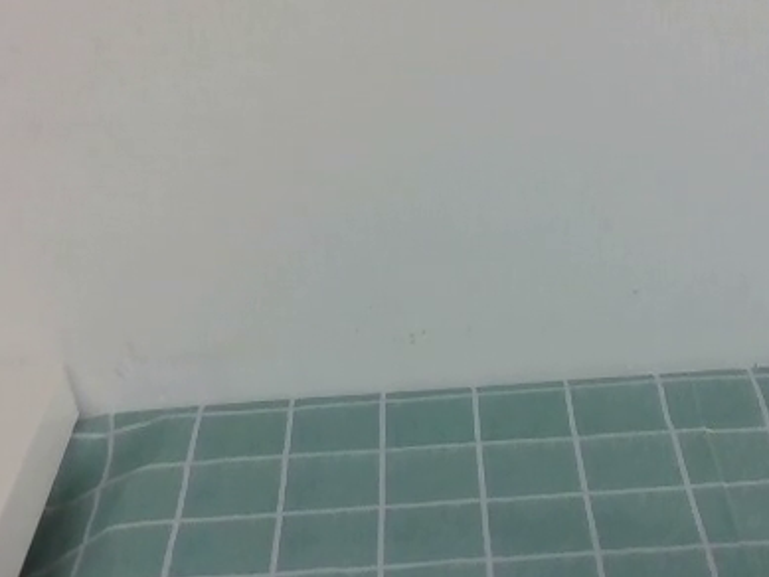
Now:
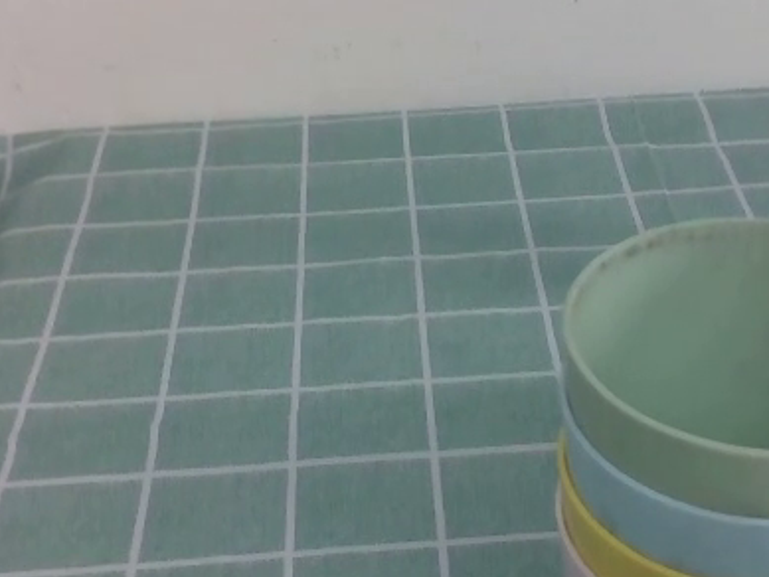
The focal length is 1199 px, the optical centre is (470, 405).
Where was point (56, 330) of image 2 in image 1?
out of view
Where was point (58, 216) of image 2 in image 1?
[157, 510]
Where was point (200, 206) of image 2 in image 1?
[287, 498]
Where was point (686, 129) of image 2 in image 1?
[742, 412]
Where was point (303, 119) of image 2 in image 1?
[380, 397]
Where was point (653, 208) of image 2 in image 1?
[711, 503]
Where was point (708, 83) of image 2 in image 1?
[761, 360]
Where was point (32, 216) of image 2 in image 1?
[134, 509]
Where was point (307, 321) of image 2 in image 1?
out of view
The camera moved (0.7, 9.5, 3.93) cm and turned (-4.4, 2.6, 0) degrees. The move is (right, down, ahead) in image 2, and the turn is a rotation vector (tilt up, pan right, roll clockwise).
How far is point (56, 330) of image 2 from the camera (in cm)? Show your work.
Same point in image 1: out of view, so can't triangulate
Estimated depth ≈ 49.4 cm
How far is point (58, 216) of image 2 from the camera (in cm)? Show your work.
Same point in image 1: (157, 510)
Lens distortion: small
Without the rotation = (157, 510) rotated by (4.4, -2.6, 0) degrees = (99, 418)
Disparity in y = 418 - 216 = 202 px
Pixels from centre = 418 - 405 = 13 px
Depth = (focal length × move down - pixels from centre × move ahead) / disparity = (1199 × 9.5 - 13 × 3.93) / 202 = (11390.5 - 51.09) / 202 = 11339.41 / 202 = 56.1 cm
